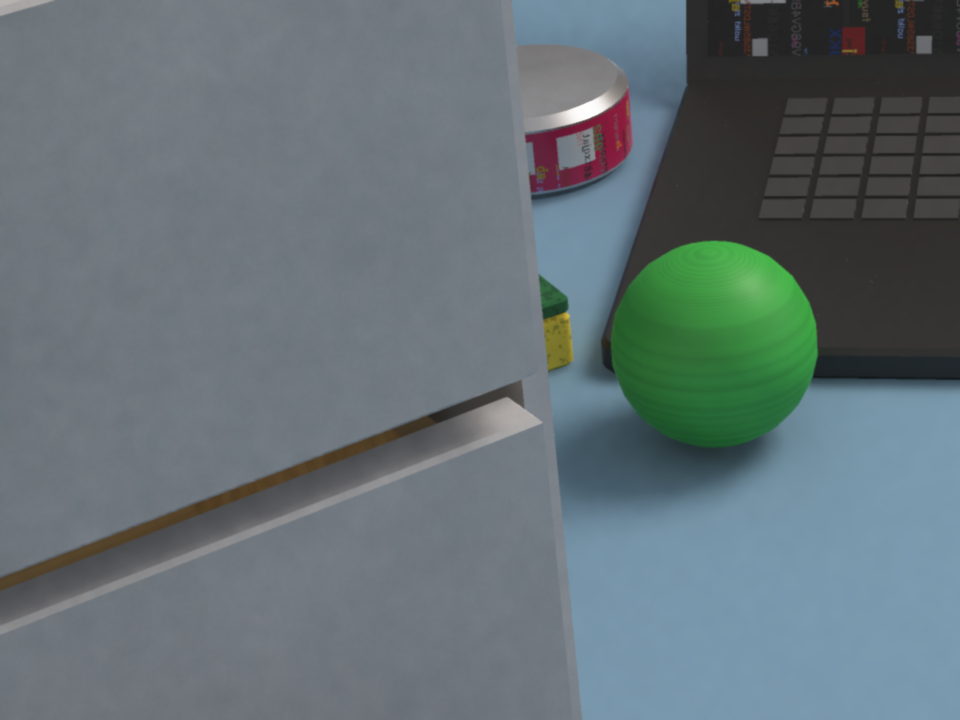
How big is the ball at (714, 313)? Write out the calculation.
Real span ≈ 6.6 cm
Edges: (714, 241), (714, 447)
Apparent span = 447 − 241 = 206 px
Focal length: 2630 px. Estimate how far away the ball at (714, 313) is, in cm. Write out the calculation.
Distance = focal length × real span / apparent span = 2630 × 6.6 / 206 = 84.3 cm
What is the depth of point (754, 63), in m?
1.095
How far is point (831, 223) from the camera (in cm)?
96.9
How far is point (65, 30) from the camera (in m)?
0.399
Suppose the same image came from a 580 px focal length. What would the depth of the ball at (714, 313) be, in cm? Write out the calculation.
Distance = focal length × real span / apparent span = 580 × 6.6 / 206 = 18.6 cm
